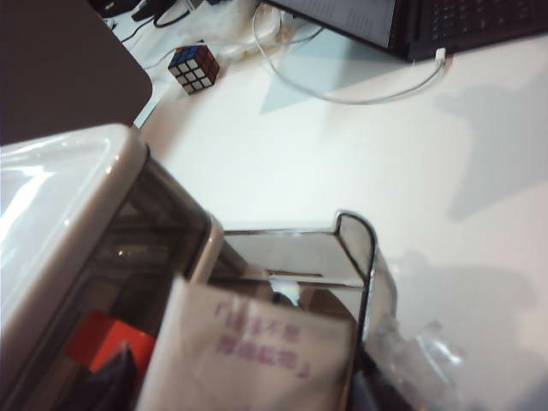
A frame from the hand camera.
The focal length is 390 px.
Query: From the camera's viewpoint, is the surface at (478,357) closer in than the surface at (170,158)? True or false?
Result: True.
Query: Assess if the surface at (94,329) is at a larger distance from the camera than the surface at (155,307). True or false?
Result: False.
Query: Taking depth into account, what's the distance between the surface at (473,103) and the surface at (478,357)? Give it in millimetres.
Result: About 262 mm, straight-line.
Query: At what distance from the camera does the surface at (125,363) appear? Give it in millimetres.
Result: Approximately 88 mm.
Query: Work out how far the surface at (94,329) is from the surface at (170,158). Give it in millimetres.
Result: ~531 mm
